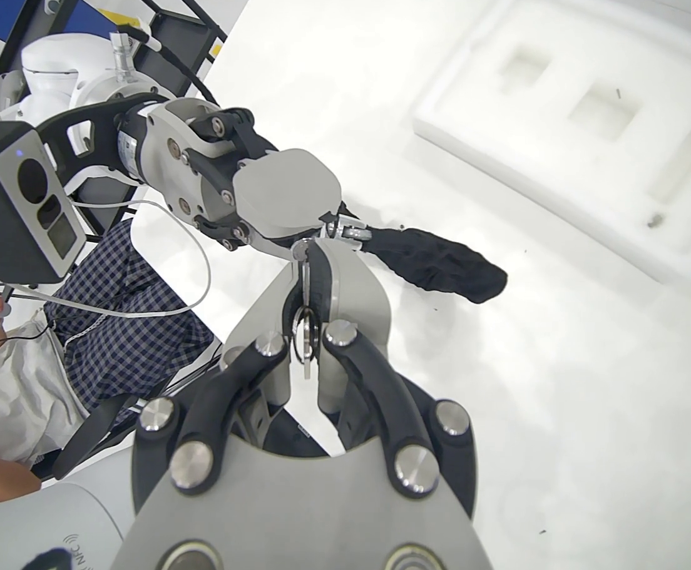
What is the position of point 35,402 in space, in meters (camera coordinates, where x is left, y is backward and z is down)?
(0.663, -0.563, 0.258)

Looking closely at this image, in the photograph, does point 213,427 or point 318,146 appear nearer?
point 213,427

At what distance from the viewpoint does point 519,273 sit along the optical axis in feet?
1.091

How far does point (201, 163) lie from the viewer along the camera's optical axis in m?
0.140

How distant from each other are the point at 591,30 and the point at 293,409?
55.2 centimetres

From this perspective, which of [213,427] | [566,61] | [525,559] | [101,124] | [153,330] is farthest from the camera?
[153,330]

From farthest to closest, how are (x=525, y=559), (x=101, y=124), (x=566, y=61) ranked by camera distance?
1. (x=525, y=559)
2. (x=566, y=61)
3. (x=101, y=124)

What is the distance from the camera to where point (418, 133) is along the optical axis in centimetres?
35.9

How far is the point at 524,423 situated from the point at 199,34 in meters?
1.196

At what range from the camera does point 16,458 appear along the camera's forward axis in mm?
522

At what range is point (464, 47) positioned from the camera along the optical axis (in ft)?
1.035

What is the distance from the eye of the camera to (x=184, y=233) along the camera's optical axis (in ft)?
1.634

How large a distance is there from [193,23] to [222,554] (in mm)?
1235

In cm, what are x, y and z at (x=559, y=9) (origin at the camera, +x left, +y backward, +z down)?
(-22.6, -28.3, -28.5)

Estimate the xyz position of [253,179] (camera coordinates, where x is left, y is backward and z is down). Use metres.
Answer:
(0.044, -0.133, -0.049)

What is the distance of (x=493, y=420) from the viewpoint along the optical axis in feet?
1.105

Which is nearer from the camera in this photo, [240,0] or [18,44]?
[18,44]

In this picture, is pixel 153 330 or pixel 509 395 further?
pixel 153 330

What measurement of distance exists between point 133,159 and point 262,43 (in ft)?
1.481

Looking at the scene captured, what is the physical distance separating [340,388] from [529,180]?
0.312m

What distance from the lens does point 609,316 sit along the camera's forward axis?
305 millimetres

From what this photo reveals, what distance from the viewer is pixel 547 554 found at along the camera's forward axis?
12.35 inches

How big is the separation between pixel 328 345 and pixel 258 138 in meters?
0.121
